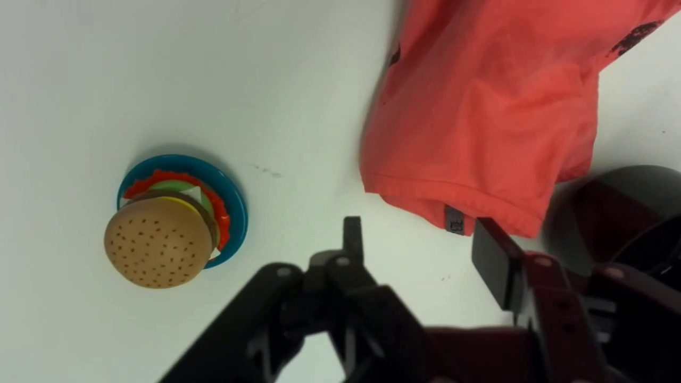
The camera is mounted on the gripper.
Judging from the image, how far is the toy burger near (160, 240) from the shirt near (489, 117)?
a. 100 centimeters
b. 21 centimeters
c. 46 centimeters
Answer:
b
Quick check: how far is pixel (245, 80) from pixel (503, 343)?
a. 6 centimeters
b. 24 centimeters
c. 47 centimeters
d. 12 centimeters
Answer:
b
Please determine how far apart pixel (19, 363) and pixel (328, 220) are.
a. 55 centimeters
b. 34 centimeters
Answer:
b
